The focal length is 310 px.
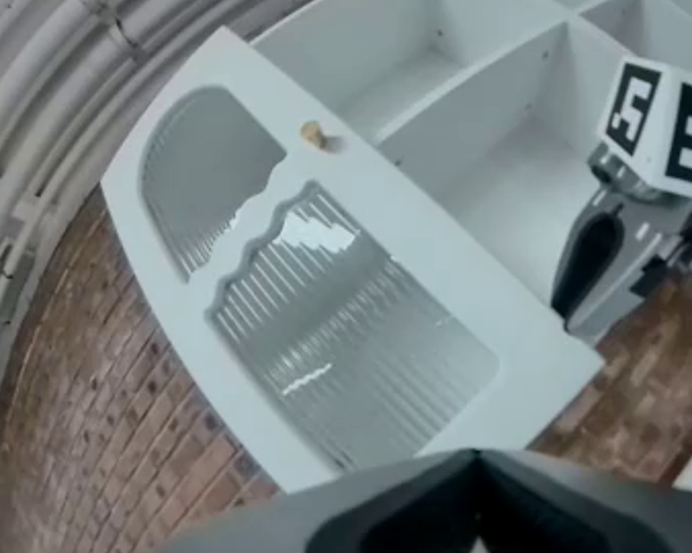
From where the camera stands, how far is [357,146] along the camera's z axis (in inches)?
12.51

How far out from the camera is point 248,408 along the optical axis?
31.2 centimetres

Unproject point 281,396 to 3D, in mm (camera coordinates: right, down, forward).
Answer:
(-69, 119, 315)

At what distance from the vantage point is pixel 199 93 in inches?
16.71

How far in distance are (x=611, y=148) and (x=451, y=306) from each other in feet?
0.591

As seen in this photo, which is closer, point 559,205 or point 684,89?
point 684,89

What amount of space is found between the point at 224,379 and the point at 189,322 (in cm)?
7.6

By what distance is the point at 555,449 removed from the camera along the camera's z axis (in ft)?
1.456

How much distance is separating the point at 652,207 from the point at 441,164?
361 mm

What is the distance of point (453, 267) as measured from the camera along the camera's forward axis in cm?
26.5

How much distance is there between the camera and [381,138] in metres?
0.338

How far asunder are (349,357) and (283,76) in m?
0.347

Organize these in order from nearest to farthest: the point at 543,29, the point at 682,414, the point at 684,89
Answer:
the point at 684,89 < the point at 543,29 < the point at 682,414

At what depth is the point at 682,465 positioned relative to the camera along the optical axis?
324 mm

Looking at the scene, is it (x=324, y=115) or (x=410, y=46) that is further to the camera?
(x=410, y=46)

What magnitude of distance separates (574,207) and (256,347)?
0.569 metres

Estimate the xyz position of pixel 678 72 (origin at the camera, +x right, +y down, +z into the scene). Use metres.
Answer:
(0.149, -0.109, 0.078)

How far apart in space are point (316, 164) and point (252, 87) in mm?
169

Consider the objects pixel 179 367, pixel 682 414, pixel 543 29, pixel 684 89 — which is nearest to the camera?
pixel 684 89

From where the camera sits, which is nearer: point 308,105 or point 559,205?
point 308,105

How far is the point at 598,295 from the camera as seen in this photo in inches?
6.51

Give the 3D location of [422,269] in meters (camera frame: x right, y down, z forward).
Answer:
(0.068, -0.007, 0.274)

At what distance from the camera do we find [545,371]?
0.221 m
